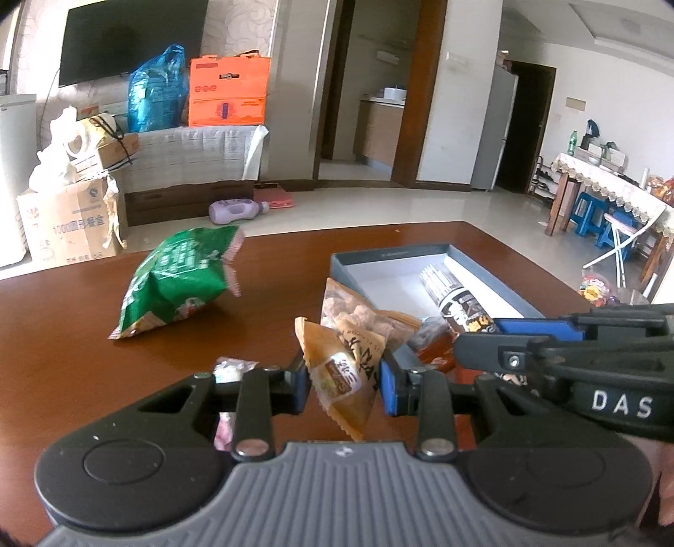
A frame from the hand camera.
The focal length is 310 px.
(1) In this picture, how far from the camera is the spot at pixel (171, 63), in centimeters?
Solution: Approximately 117 cm.
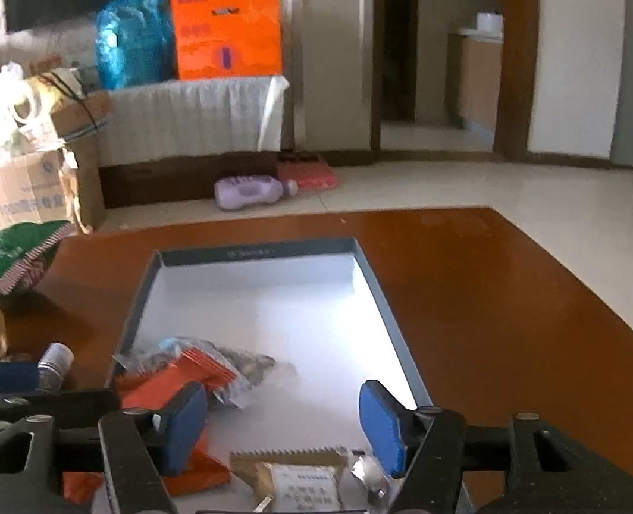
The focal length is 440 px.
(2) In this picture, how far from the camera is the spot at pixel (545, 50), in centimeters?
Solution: Approximately 231 cm.
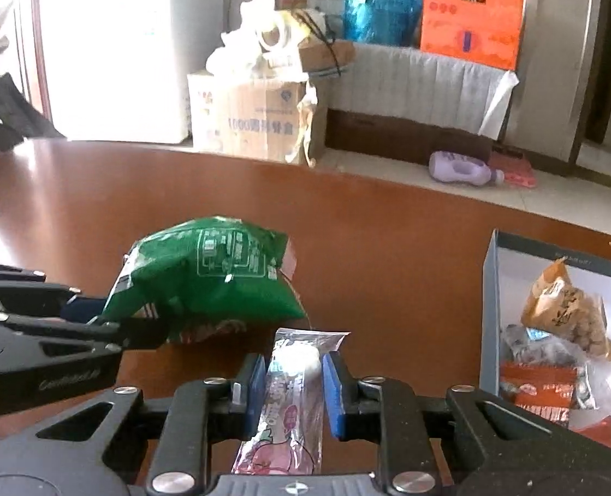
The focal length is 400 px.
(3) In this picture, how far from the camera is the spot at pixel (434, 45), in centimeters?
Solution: Approximately 153 cm.
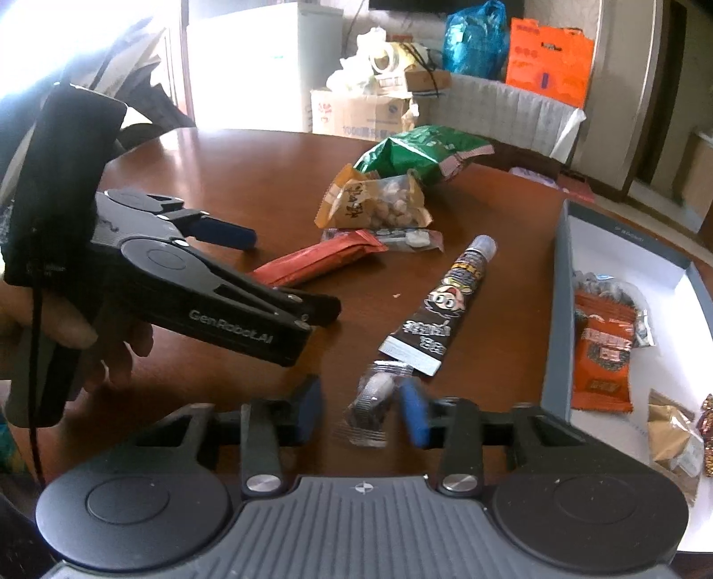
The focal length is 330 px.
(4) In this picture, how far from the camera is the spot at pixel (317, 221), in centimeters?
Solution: Approximately 28 cm.
